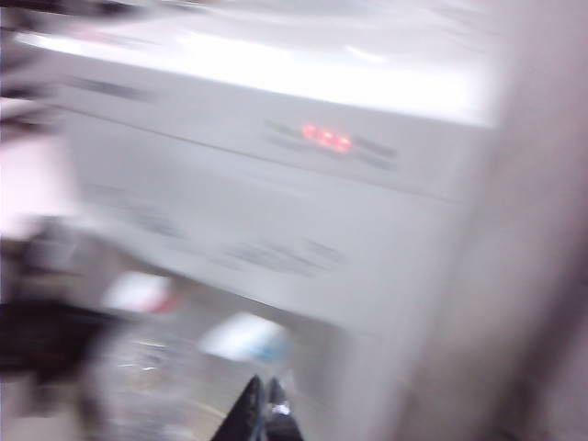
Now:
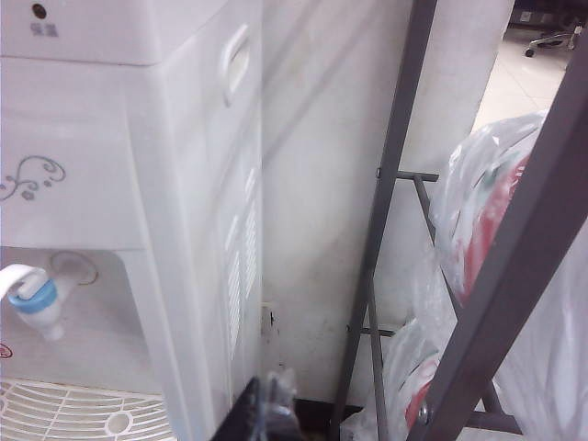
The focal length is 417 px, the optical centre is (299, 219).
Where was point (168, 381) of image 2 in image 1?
out of view
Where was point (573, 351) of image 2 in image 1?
out of view
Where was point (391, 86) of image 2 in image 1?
out of view
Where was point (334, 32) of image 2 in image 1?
[548, 137]
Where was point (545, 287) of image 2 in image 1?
out of view
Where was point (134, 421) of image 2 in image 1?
out of view
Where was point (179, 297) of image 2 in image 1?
[383, 380]
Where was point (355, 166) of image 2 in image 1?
[543, 268]
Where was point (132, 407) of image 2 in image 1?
out of view
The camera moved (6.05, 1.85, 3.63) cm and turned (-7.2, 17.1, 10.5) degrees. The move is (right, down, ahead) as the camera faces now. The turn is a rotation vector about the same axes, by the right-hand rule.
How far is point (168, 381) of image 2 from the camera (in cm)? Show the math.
Match in image 1: out of view, so can't triangulate
Depth ~ 31.0 cm
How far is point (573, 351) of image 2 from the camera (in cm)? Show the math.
Match in image 1: out of view, so can't triangulate
Depth ~ 18.1 cm
